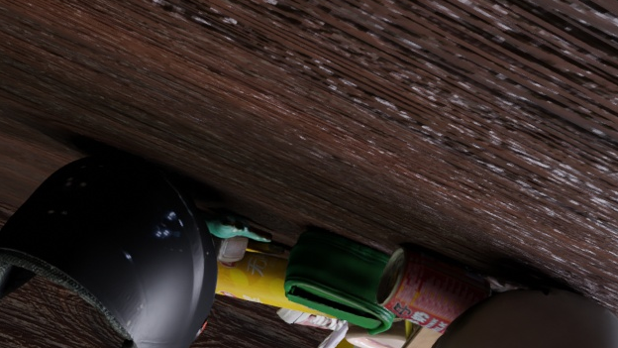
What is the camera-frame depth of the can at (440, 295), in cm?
87.4
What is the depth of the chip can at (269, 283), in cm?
124.6
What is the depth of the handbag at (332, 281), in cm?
100.3
